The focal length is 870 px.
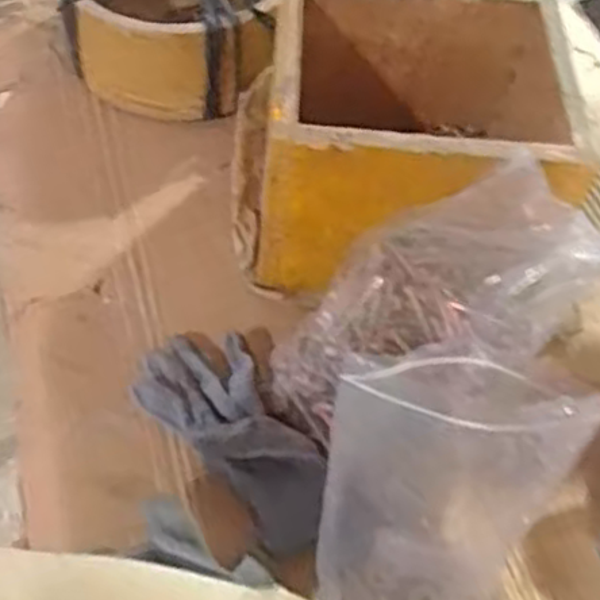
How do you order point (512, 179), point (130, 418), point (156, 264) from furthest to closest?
point (156, 264) > point (130, 418) > point (512, 179)

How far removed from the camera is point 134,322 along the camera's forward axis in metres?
0.670

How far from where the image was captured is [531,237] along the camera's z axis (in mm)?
584

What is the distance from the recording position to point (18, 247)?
27.62 inches

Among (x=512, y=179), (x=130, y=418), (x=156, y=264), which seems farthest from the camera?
(x=156, y=264)

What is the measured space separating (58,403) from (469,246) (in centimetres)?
31.4

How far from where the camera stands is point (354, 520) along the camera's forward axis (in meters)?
0.582

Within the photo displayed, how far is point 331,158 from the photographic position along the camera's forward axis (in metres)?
0.564

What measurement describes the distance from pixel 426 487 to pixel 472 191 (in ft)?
0.617

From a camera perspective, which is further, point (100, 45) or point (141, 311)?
point (100, 45)

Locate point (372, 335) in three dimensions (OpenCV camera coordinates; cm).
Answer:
(4.6, 2.1, 58.1)

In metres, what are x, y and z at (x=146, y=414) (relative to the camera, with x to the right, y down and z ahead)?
(-0.110, 0.080, 0.631)

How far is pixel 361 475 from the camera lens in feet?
1.867

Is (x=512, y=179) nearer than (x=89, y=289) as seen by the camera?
Yes

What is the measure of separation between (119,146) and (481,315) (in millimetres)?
381

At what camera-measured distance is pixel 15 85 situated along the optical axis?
0.807 meters

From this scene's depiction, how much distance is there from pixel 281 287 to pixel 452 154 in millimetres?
182

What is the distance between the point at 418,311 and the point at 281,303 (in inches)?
5.10

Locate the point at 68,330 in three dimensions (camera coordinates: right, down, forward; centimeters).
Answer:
(-17.9, 2.3, 66.7)

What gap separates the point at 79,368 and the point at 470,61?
1.318 ft

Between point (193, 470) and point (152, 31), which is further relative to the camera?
point (152, 31)

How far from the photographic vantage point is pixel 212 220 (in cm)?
71.1

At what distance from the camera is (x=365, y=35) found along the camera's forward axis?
685mm
